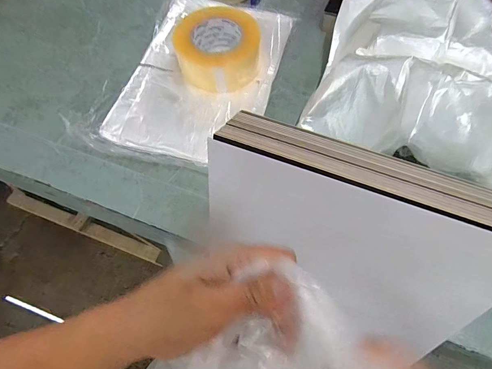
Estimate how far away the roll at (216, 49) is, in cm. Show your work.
Edges: (171, 43), (260, 43)
Real span ≈ 14.0 cm
Span in the image = 260 - 171 = 89 px
Focal length ≈ 310 px
Distance from the camera = focal length · real span / span in the image = 310 · 14.0 / 89 = 48.8 cm
